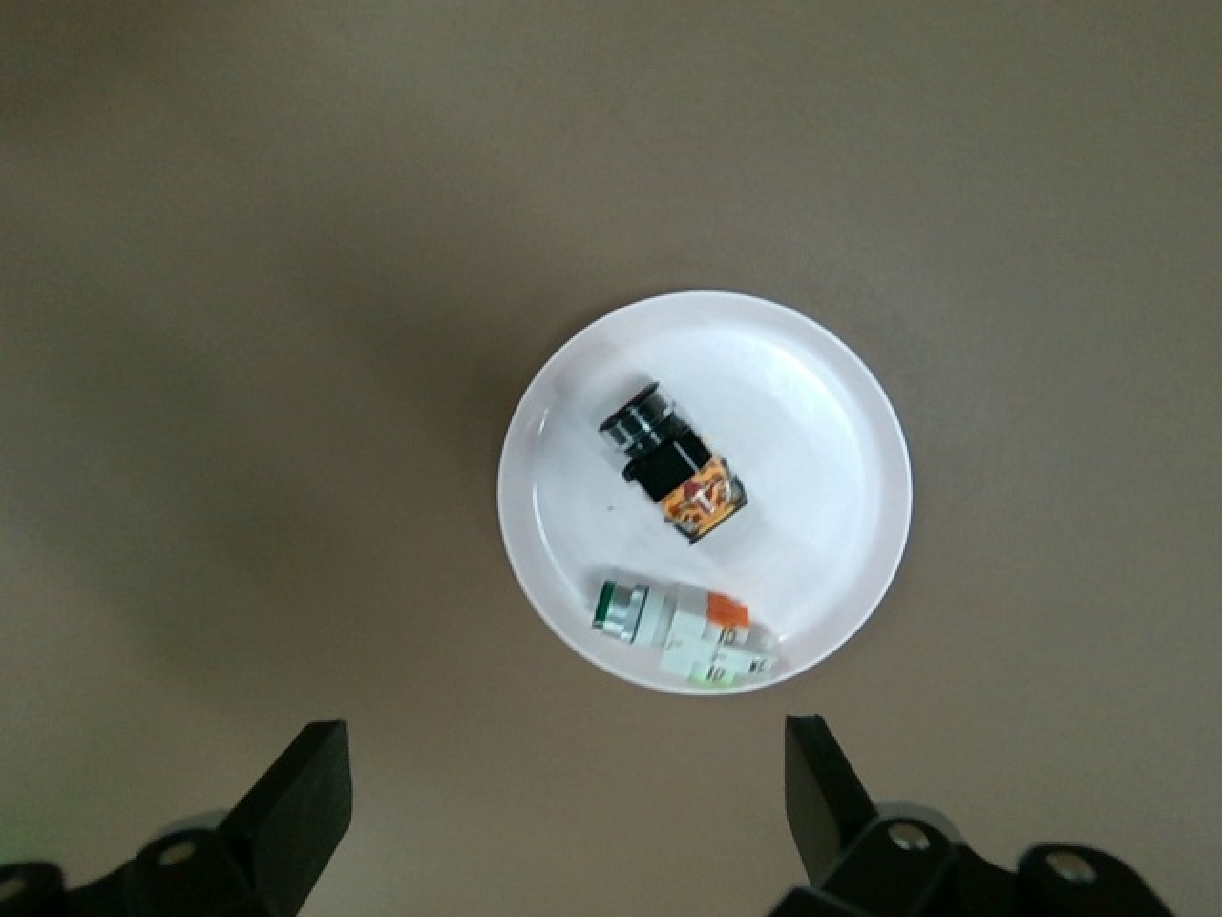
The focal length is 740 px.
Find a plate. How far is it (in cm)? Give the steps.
Pixel: (760, 381)
Edges: (499, 492), (911, 492)
Apparent size = 911 - 499 = 412 px
Actual size ≈ 18.6 cm
Distance = focal length · actual size / apparent size = 740 · 18.6 / 412 = 33.4 cm
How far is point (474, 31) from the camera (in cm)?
32.4
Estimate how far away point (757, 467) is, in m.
0.340
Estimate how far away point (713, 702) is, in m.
0.365
